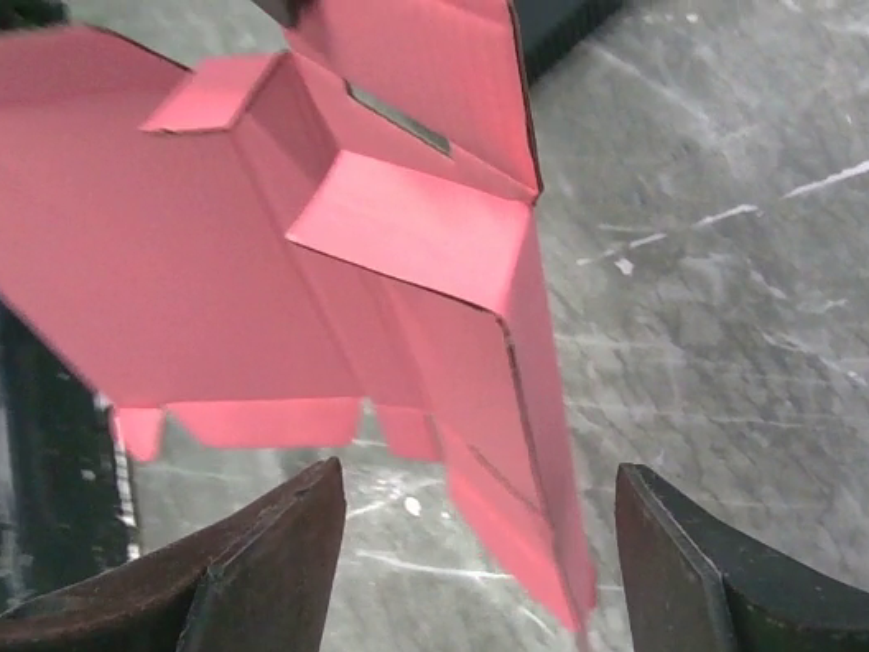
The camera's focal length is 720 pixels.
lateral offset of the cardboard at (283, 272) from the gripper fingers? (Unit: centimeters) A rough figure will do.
Looks like 5 cm left.
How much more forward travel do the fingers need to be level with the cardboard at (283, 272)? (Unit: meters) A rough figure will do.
Roughly 0.06 m ahead of the tips.
